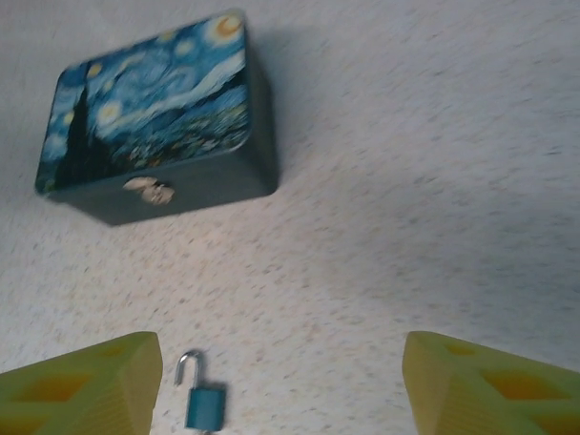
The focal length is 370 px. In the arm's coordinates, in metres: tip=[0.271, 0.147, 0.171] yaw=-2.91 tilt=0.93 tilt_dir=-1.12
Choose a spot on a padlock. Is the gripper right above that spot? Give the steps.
Padlock: at (205, 401)
Going straight down, the gripper lands at: (354, 370)
Offset right in the picture ≈ -0.098 m
Offset up in the picture ≈ -0.017 m
Picture right, in the arm's axes = (cos(yaw), sin(yaw)) = (cos(-2.91), sin(-2.91)) = (-0.973, -0.230)
Picture up, in the arm's axes = (-sin(yaw), cos(yaw)) = (0.230, -0.973)
Move = offset right · picture right + offset up · picture up = -0.098 · (-0.973, -0.230) + (-0.017) · (0.230, -0.973) = (0.091, 0.039) m
New position = tip + move = (0.271, 0.147) + (0.091, 0.039) = (0.362, 0.186) m
Length of the move = √(0.091² + 0.039²) = 0.099 m
Lined up (within 0.02 m)? 0.099 ≥ 0.02, so no
